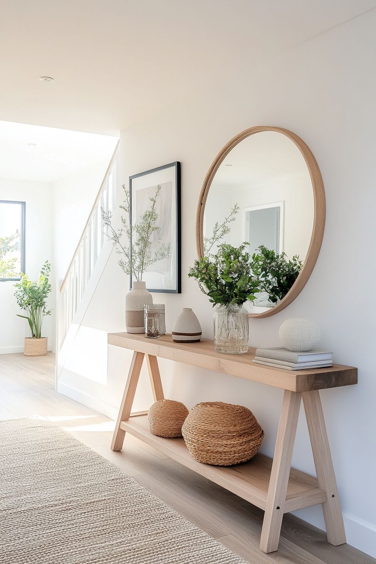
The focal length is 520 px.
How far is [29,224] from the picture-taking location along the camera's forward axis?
773 cm

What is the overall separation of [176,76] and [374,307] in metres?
1.79

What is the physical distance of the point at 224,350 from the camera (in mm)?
2564

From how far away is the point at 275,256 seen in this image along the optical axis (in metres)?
2.60

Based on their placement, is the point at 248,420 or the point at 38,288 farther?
the point at 38,288

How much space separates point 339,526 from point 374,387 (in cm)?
63

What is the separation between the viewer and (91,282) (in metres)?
4.71

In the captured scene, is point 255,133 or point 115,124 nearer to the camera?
point 255,133

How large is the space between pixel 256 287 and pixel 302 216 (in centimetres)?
43

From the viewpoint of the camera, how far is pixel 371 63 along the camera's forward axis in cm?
218

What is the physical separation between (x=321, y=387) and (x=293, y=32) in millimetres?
1638

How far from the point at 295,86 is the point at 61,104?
175 centimetres

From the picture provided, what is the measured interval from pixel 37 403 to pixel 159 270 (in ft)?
6.27

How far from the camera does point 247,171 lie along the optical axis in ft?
9.18

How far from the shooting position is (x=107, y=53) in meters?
2.71

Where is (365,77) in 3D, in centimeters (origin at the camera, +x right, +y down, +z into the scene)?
(76, -87, 220)

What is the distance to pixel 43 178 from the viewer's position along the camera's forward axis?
24.8 ft

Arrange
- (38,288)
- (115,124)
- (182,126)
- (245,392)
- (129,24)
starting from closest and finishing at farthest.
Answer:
(129,24)
(245,392)
(182,126)
(115,124)
(38,288)

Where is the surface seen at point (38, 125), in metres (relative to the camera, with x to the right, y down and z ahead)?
(-1.21, -1.26, 4.16)

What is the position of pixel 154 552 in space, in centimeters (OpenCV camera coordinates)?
(-13, 109, 208)

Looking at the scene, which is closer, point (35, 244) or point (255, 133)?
point (255, 133)

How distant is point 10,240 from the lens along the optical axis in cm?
758

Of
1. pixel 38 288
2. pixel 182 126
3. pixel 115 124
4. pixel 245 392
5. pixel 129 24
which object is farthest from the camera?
pixel 38 288
